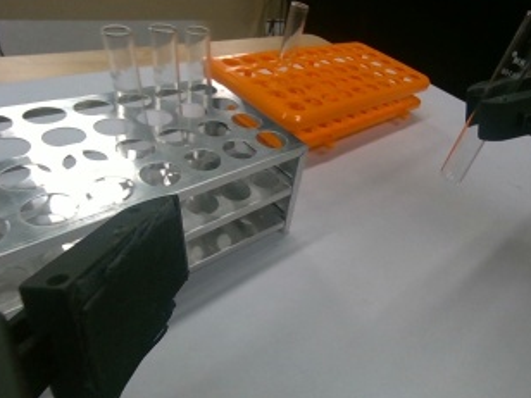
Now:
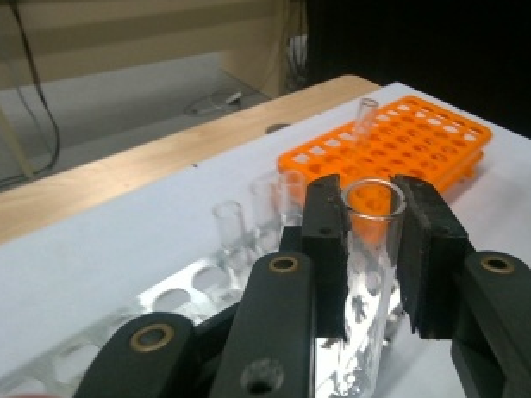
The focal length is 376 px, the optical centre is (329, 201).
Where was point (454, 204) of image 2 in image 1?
[380, 139]
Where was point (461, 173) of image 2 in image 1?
[396, 114]
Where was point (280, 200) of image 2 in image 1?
[182, 51]
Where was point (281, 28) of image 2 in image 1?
[262, 6]
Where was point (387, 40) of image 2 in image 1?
[362, 27]
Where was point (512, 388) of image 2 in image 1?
on the gripper
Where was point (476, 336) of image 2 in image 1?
on the gripper
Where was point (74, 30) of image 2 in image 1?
out of view
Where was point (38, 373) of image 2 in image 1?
out of view
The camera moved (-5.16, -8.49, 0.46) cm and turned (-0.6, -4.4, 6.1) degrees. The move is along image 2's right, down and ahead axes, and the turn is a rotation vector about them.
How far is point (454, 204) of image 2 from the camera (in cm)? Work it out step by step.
In image 1: (380, 139)
Lens distortion: small
Without the rotation = (380, 139) rotated by (0.6, 4.4, -6.1) degrees = (403, 127)
Disparity in y = 127 − 204 = -77 px
Pixels from centre = 127 − 201 = -74 px
Depth = (focal length × move down − pixels from centre × move ahead) ÷ disparity = (376 × (-8.49) − (-74) × 0.46) ÷ (-77) = (-3192.24 − (-34.04)) ÷ (-77) = -3158.2 ÷ (-77) = 41.0 cm
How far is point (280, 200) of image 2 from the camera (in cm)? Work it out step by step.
In image 1: (182, 51)
Lens distortion: small
Without the rotation = (182, 51) rotated by (0.6, 4.4, -6.1) degrees = (199, 65)
Disparity in y = 65 − 200 = -135 px
Pixels from centre = 65 − 201 = -136 px
Depth = (focal length × move down − pixels from centre × move ahead) ÷ disparity = (376 × (-8.49) − (-136) × 0.46) ÷ (-135) = (-3192.24 − (-62.56)) ÷ (-135) = -3129.68 ÷ (-135) = 23.2 cm
